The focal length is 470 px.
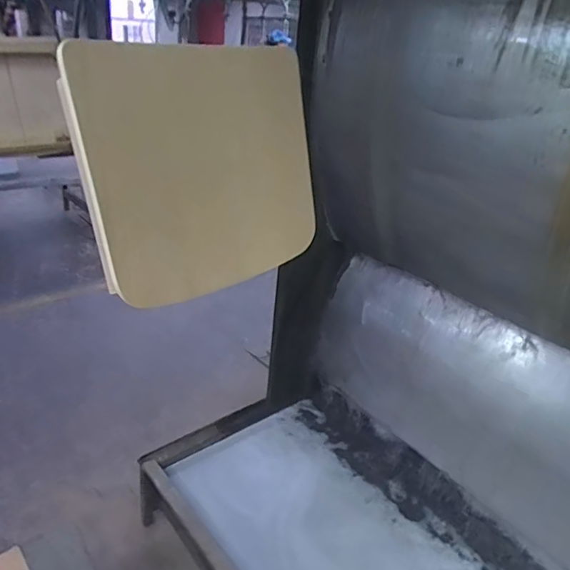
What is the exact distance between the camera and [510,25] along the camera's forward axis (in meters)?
1.26

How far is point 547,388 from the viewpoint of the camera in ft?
5.72

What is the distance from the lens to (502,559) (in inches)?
72.85

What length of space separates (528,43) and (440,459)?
166.0cm

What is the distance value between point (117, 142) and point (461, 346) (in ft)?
5.44

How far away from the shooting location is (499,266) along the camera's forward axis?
5.919ft

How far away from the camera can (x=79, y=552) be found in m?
1.39

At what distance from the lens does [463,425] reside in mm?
2016

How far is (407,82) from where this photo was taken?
1546 millimetres

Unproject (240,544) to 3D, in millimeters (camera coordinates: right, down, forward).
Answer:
(-155, 899, 1644)

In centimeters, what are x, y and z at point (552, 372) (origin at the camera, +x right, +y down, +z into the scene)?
(96.8, 31.7, 171.7)

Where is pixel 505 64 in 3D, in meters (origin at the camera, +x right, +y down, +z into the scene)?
(0.593, -0.593, 1.278)

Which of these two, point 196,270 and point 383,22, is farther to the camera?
point 383,22

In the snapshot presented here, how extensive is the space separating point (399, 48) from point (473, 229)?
69.9 cm

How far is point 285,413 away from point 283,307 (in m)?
0.58

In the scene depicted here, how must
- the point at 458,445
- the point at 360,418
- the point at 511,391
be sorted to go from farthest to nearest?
the point at 360,418, the point at 458,445, the point at 511,391

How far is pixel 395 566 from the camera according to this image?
1.77 metres

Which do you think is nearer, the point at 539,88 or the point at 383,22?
the point at 539,88

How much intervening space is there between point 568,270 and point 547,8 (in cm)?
68.4

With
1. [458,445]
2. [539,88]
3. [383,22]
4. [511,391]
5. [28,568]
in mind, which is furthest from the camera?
[458,445]

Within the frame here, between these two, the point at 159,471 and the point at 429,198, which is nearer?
the point at 429,198

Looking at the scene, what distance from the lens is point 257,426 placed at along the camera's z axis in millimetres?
2342

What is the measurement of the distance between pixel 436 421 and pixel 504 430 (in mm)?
296
